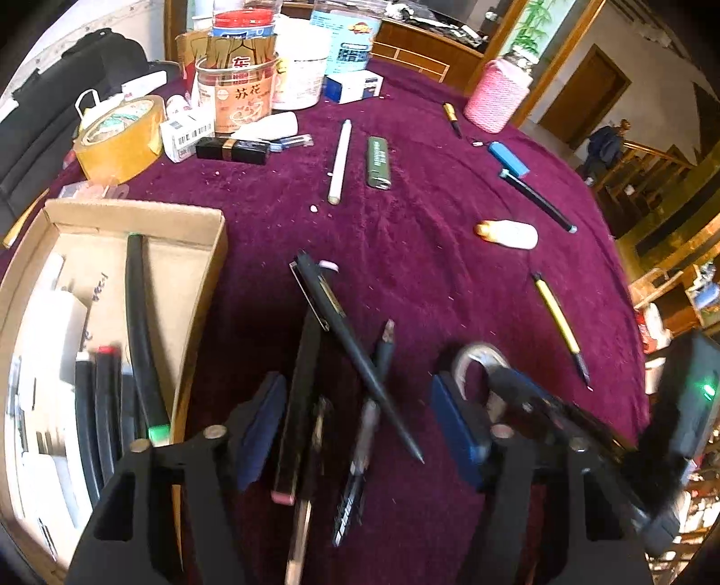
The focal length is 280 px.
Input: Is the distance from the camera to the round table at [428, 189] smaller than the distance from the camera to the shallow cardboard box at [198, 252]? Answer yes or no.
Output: no
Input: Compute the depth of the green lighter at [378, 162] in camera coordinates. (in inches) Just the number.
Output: 9.5
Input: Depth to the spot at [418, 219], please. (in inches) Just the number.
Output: 9.3
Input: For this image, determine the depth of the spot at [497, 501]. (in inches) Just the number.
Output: 1.8
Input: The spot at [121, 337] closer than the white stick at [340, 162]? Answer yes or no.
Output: yes
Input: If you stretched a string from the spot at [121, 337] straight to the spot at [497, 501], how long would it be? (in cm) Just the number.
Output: 20.3
